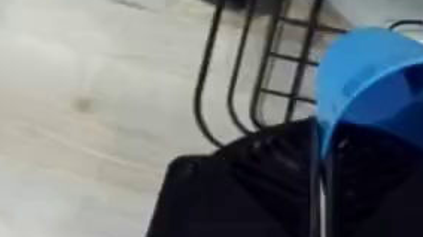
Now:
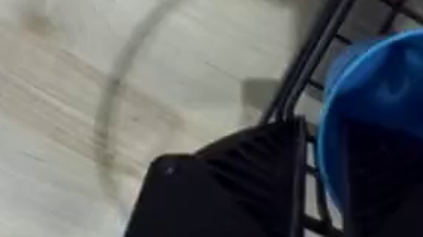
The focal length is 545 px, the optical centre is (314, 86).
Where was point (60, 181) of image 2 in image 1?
[113, 211]
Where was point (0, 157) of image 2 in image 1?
[72, 203]
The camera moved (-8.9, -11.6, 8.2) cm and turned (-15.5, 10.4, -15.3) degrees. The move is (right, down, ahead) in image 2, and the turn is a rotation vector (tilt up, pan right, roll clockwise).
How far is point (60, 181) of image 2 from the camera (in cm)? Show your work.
Same point in image 1: (113, 211)
Lens distortion: small
Corrected for the turn = (113, 211) rotated by (15.5, -10.4, 15.3) degrees = (-14, -8)
Shift in y = -8 - 181 = -189 px
Pixels from centre = -8 - 86 = -94 px
Depth = (focal length * move down - pixels from centre * move ahead) / shift = (545 * (-11.6) - (-94) * 8.2) / (-189) = (-6322 - (-770.8)) / (-189) = -5551.2 / (-189) = 29.4 cm
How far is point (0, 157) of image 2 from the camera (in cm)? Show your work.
Same point in image 1: (72, 203)
Lens distortion: small
Corrected for the turn = (72, 203) rotated by (15.5, -10.4, 15.3) degrees = (-61, -29)
Shift in y = -29 - 157 = -186 px
Pixels from centre = -29 - 86 = -115 px
Depth = (focal length * move down - pixels from centre * move ahead) / shift = (545 * (-11.6) - (-115) * 8.2) / (-186) = (-6322 - (-943)) / (-186) = -5379 / (-186) = 28.9 cm
